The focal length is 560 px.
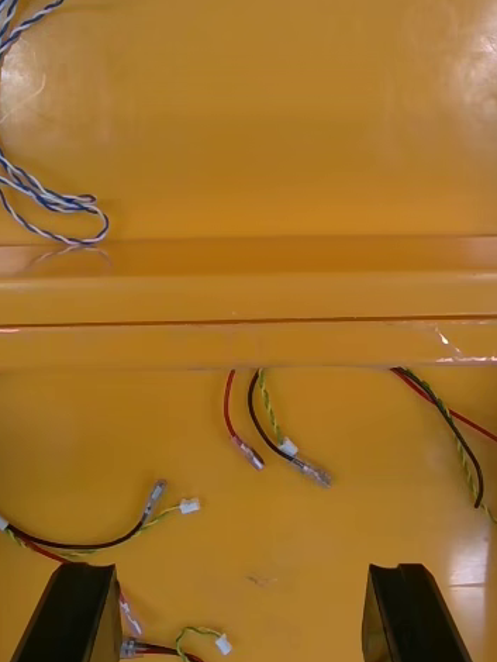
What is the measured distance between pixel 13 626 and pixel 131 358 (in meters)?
0.192

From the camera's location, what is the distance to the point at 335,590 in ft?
0.926

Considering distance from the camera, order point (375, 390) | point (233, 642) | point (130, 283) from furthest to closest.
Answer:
1. point (233, 642)
2. point (375, 390)
3. point (130, 283)

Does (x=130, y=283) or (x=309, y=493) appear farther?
(x=309, y=493)

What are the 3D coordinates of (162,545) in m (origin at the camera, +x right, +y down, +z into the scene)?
(-0.042, 0.104, 0.273)

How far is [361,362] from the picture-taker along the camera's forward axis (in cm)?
18.4

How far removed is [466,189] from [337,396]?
0.347ft

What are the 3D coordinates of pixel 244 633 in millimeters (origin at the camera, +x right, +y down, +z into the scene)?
(-2, 154, 287)

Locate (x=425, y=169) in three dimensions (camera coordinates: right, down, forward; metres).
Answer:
(0.074, -0.067, 0.230)

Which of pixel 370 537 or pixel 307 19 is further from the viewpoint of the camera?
pixel 370 537

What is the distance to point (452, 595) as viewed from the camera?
0.285 meters

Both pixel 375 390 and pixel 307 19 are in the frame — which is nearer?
pixel 307 19

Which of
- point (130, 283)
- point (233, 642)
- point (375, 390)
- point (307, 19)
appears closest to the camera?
point (130, 283)

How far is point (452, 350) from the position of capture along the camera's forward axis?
0.184 meters

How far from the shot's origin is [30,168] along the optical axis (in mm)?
226

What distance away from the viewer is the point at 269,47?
0.215 meters

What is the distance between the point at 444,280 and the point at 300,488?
0.432 ft

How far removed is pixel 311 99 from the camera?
22.1 centimetres

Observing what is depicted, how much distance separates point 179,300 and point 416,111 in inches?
5.06

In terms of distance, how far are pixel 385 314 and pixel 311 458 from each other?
106mm

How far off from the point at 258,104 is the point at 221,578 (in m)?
0.222

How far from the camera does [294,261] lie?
0.199 meters

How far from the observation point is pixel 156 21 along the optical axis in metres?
0.212
